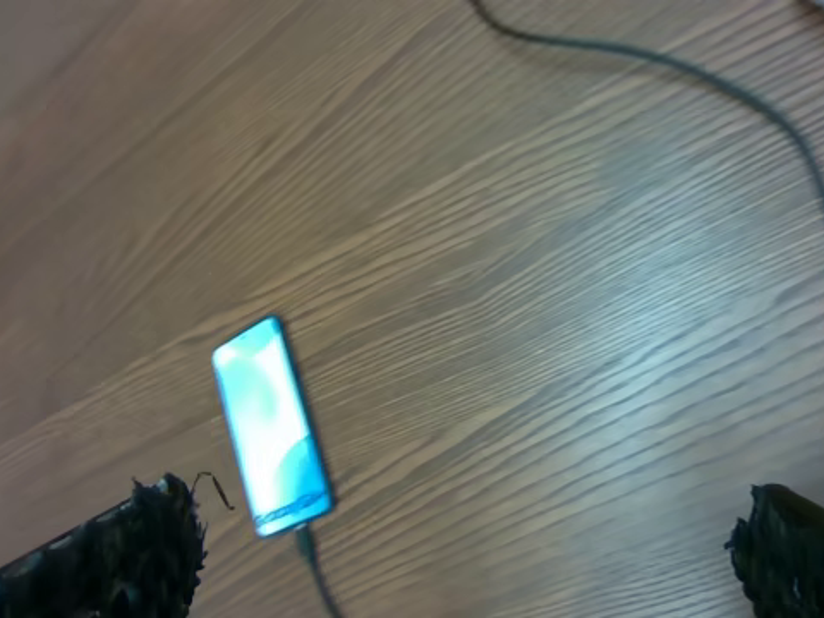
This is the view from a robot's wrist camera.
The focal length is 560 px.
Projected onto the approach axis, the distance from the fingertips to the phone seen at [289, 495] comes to 24.9cm.
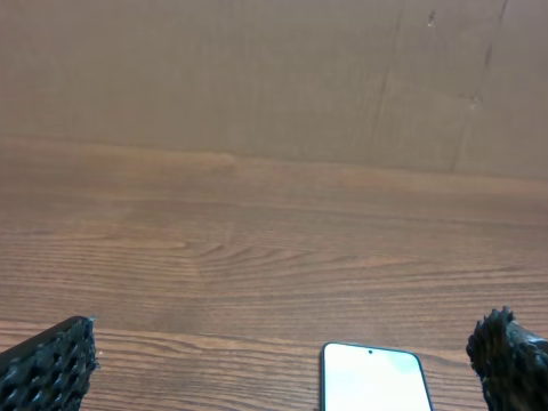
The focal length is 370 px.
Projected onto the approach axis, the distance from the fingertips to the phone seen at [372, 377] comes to 11.7cm.
